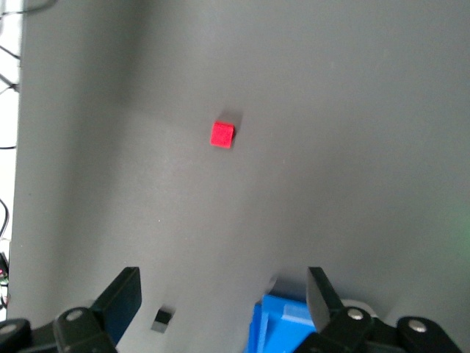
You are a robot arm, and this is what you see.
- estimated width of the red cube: 3.7 cm
